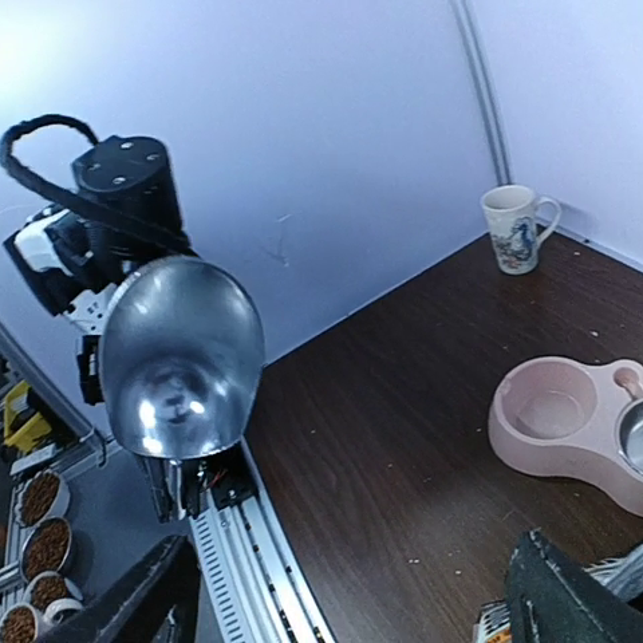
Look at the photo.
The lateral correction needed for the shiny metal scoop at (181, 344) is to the left.
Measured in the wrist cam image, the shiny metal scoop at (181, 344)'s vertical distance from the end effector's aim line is 0.5 cm up.
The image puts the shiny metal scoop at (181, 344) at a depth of 18.0 cm.
